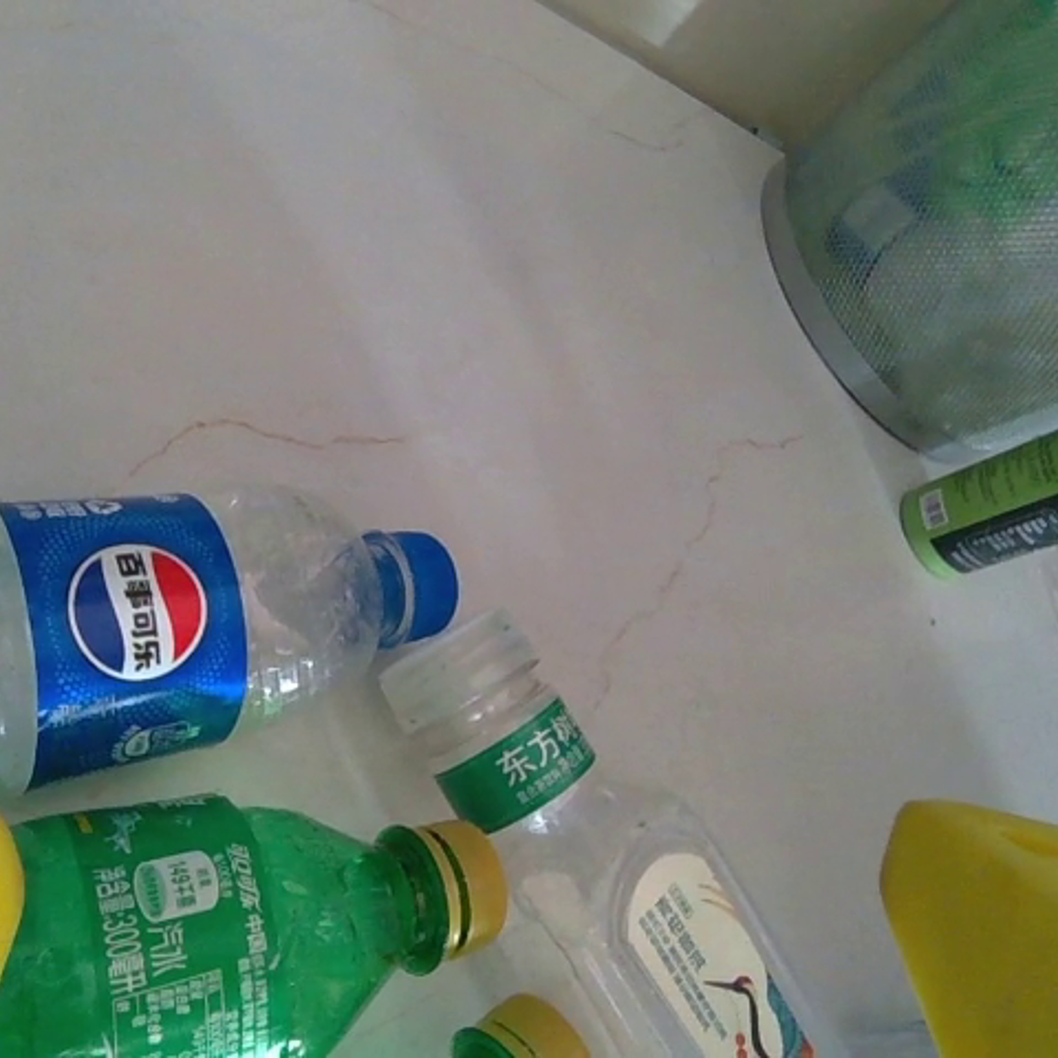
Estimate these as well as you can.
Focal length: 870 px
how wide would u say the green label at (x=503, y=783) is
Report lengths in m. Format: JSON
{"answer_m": 0.018}

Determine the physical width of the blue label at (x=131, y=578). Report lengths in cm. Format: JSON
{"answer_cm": 4.0}

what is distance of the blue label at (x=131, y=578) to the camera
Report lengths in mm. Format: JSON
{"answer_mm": 165}

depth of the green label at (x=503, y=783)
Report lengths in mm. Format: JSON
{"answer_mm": 210}

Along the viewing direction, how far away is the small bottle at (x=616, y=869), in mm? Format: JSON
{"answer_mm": 203}

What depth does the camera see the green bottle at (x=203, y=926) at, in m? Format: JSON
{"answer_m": 0.146}

